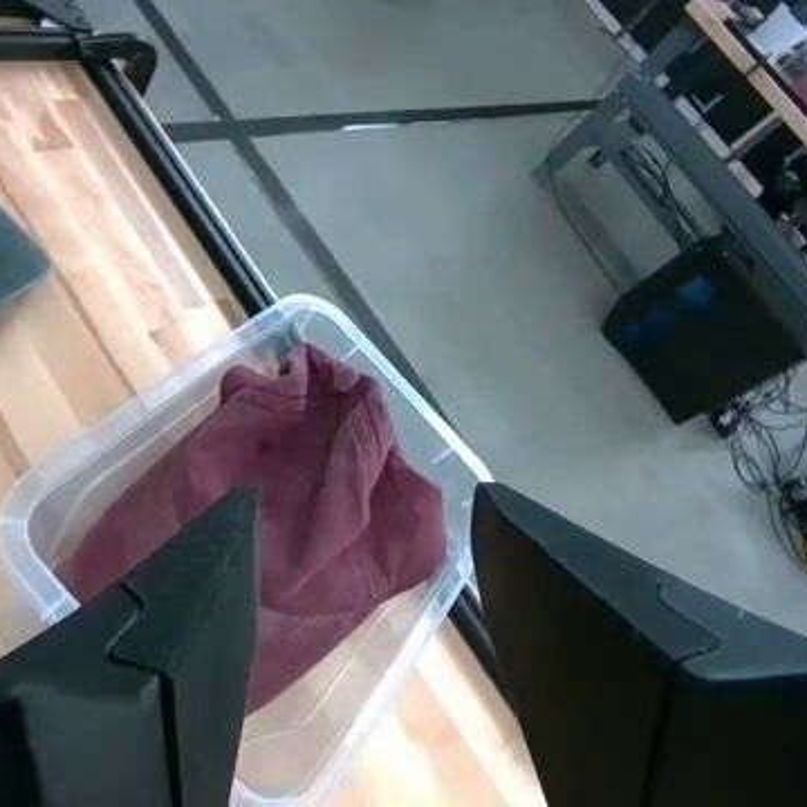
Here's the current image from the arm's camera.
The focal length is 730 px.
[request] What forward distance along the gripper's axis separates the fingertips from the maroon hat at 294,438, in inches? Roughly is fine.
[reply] 11 in
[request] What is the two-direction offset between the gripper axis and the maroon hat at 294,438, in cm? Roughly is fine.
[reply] left: 2 cm, down: 11 cm
